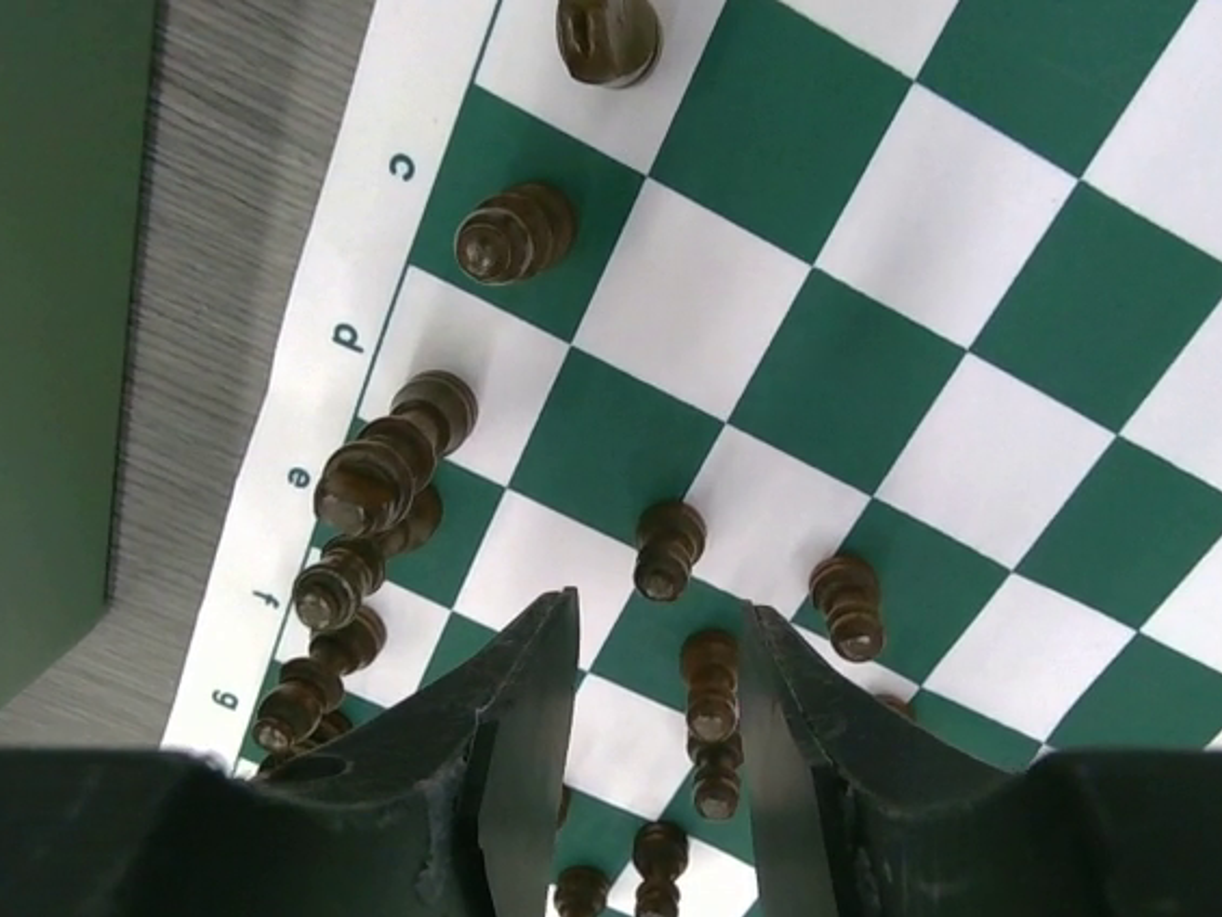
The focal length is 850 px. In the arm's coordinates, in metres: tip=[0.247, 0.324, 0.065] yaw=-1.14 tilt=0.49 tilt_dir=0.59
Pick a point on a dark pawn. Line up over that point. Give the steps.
Dark pawn: pixel (669, 528)
Spot straight below the gripper: (665, 561)
Error right in the picture ≈ 0.000 m
Error up in the picture ≈ 0.001 m
Picture right, in the arm's axes = (cos(yaw), sin(yaw)) = (cos(-1.14), sin(-1.14)) = (0.418, -0.909)
Picture up, in the arm's axes = (-sin(yaw), cos(yaw)) = (0.909, 0.418)
Move = error right × picture right + error up × picture up = 0.000 × (0.418, -0.909) + 0.001 × (0.909, 0.418) = (0.001, 0.000) m
Target = tip + move = (0.247, 0.324) + (0.001, 0.000) = (0.248, 0.324) m
Length of the move = √(0.001² + 0.000²) = 0.001 m
Lined up already (within 0.02 m)? 0.001 < 0.02, so yes
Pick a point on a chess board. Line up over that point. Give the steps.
Chess board: pixel (965, 293)
Spot straight below the gripper: (665, 561)
Error right in the picture ≈ 0.057 m
Error up in the picture ≈ 0.051 m
Picture right, in the arm's axes = (cos(yaw), sin(yaw)) = (cos(-1.14), sin(-1.14)) = (0.418, -0.909)
Picture up, in the arm's axes = (-sin(yaw), cos(yaw)) = (0.909, 0.418)
Move = error right × picture right + error up × picture up = 0.057 × (0.418, -0.909) + 0.051 × (0.909, 0.418) = (0.070, -0.030) m
Target = tip + move = (0.247, 0.324) + (0.070, -0.030) = (0.317, 0.294) m
Length of the move = √(0.070² + (-0.030)²) = 0.076 m
Lined up already (within 0.02 m)? 0.076 ≥ 0.02, so no
